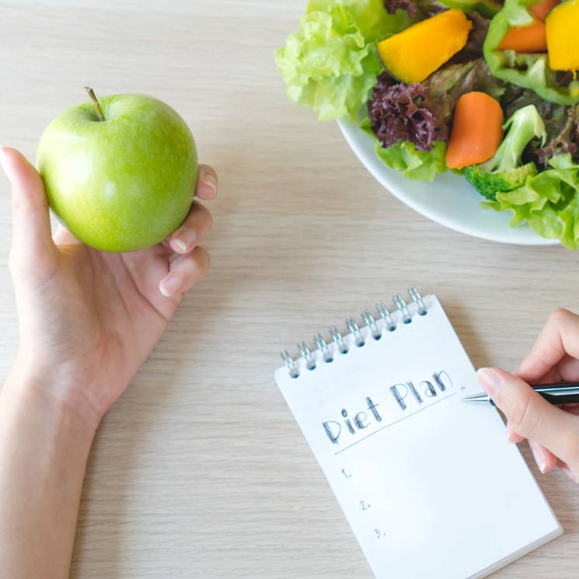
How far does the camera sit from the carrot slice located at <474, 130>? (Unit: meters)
0.584 m
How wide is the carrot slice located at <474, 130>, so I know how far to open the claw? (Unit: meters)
0.029 m
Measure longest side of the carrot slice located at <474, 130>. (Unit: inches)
1.7 in
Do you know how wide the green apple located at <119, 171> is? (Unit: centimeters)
8.4 cm
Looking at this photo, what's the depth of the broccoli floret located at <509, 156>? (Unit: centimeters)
58.4 cm
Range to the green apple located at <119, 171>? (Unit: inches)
21.0 in
